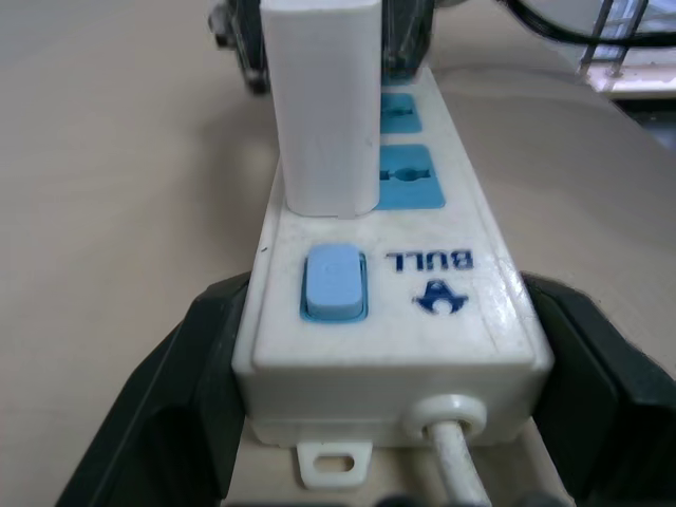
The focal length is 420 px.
Could you tell me how far apart the white charger at 323,106 and the light blue rocker switch at 334,282 really are?
That's roughly 3.4 centimeters.
Of the surface at 218,255 and the white charger at 323,106, which lies nearer to the camera?
The closer one is the white charger at 323,106.
Pick the nearer of the surface at 282,401 and the surface at 489,214.
The nearer one is the surface at 282,401.
